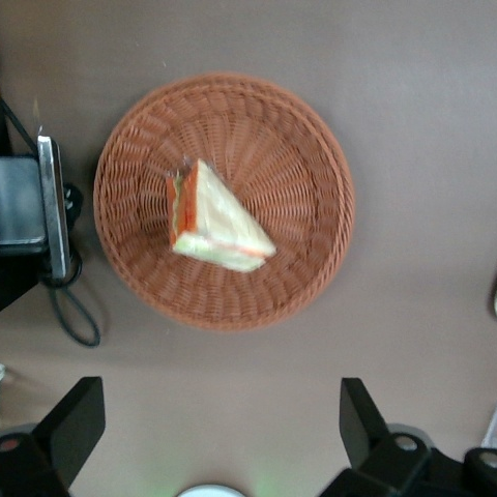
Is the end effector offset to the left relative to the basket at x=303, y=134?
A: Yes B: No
A
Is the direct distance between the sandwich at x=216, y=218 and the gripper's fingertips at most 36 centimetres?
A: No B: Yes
B
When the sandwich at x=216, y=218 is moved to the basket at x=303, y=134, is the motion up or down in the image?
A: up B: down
A
